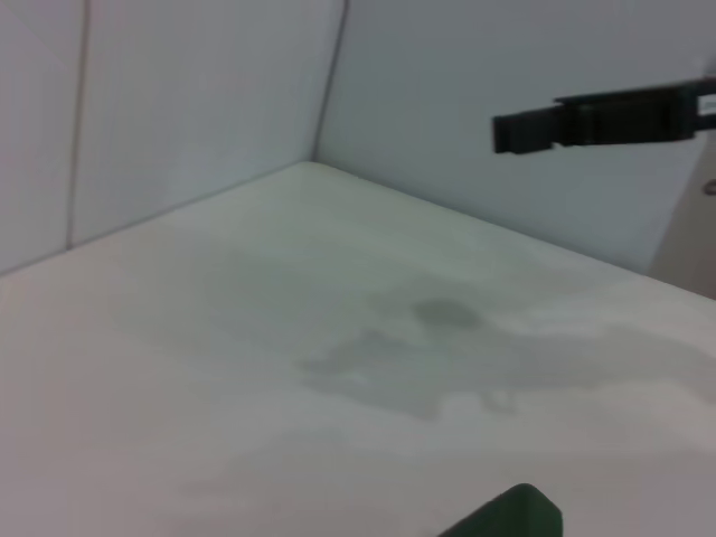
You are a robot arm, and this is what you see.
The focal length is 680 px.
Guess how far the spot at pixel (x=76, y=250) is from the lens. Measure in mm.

Approximately 583 mm.

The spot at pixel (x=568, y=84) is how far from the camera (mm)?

840 mm from the camera.

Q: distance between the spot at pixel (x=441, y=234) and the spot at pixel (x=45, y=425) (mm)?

~557 mm

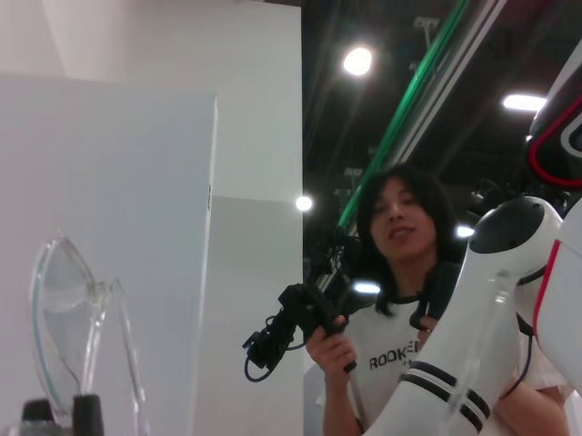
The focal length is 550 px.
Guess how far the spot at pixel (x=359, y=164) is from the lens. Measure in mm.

Approximately 5190 mm.

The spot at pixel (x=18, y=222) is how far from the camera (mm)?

826 mm from the camera.

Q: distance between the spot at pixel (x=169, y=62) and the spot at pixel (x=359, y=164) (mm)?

~3110 mm

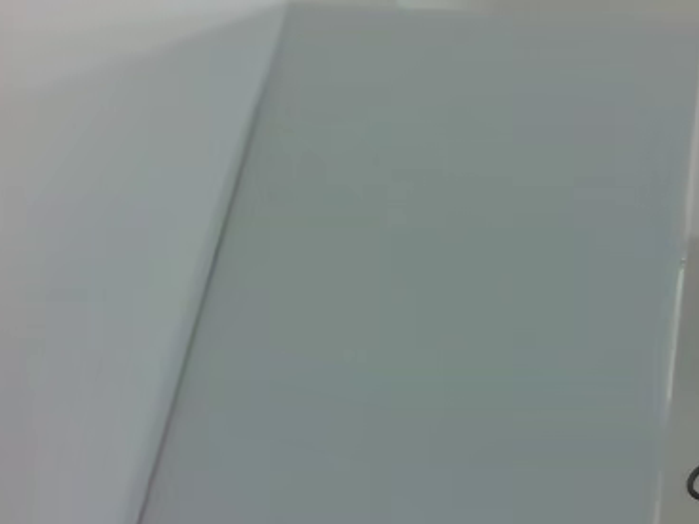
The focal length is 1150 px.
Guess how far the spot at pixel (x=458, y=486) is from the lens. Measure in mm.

Approximately 850 mm.

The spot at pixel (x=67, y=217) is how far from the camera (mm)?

742 mm from the camera.

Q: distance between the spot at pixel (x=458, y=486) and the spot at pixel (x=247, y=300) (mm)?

~235 mm

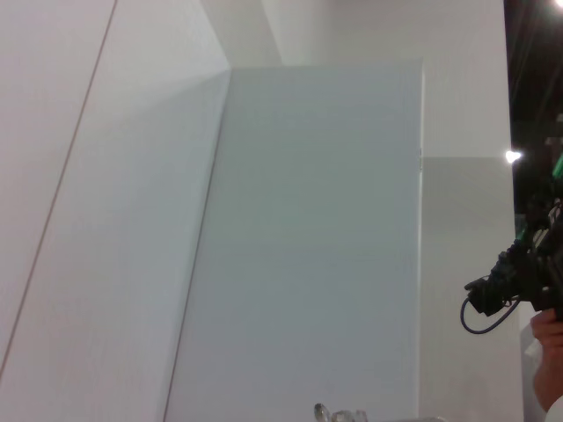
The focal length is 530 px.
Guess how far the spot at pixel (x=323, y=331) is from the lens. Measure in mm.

Approximately 843 mm.

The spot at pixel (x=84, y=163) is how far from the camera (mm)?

634 mm from the camera.

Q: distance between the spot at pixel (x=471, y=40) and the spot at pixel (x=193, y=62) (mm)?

~1678 mm

